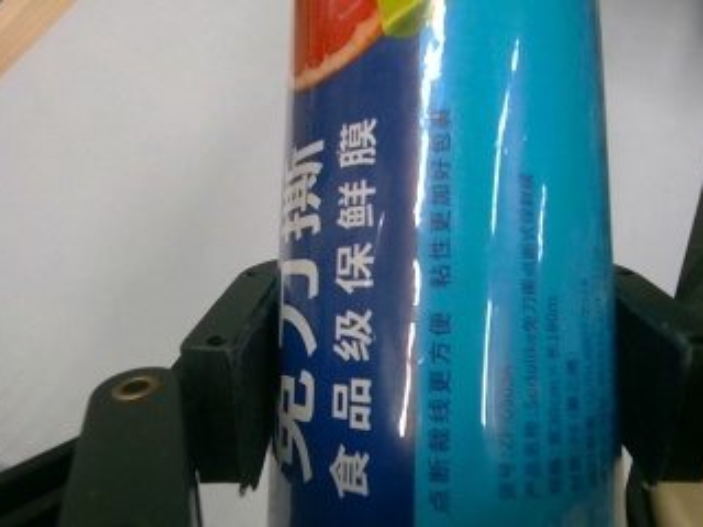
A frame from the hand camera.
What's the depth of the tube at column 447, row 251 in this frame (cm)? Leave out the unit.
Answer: 6.4
